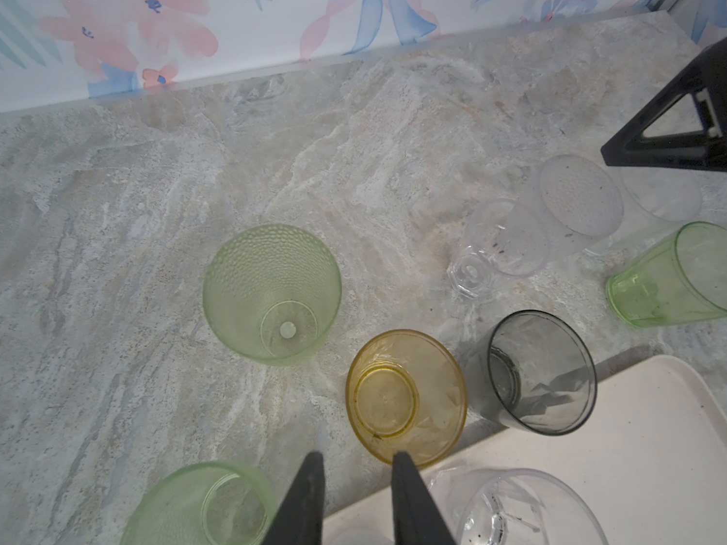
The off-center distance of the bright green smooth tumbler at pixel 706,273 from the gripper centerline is 307 mm to the right.
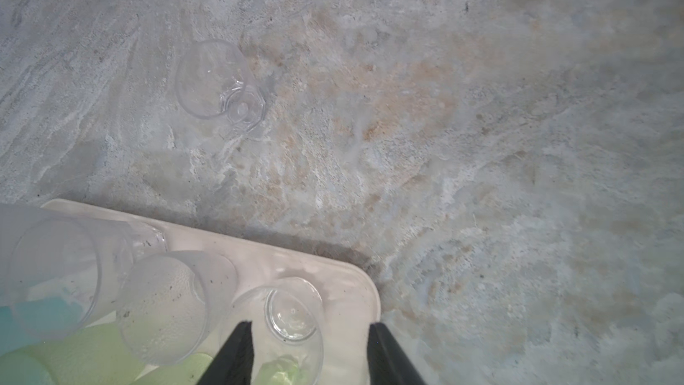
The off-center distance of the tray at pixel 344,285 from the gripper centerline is 33 mm to the right.
